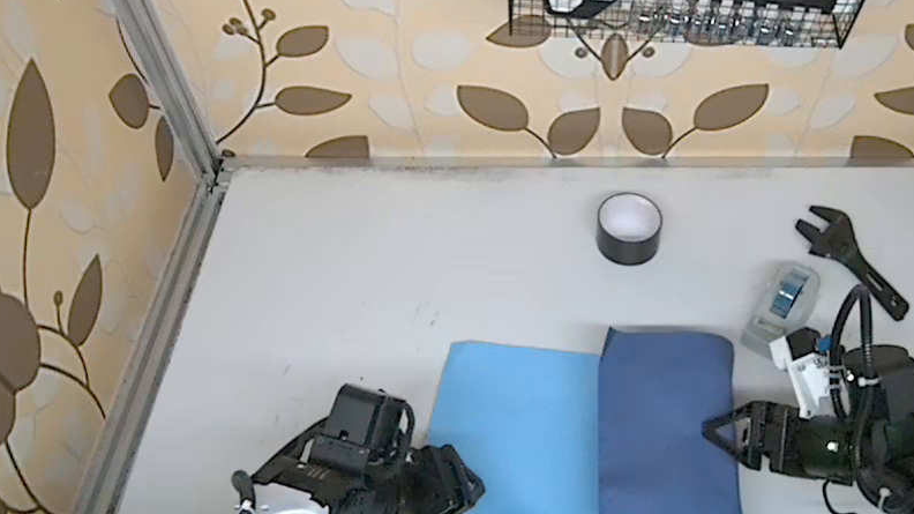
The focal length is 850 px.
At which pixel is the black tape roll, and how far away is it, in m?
(628, 224), 1.146 m
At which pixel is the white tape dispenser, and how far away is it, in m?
(788, 296), 1.021 m
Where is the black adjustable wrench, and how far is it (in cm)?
(832, 233), 113.1 cm
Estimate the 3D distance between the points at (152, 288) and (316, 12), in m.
0.435
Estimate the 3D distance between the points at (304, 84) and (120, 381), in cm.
44.8
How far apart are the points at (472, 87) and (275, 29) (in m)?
0.265
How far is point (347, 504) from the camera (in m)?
0.649
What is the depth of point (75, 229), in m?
0.960
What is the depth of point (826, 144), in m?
1.234
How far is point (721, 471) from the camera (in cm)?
86.0
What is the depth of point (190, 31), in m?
1.103
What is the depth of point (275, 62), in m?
1.136
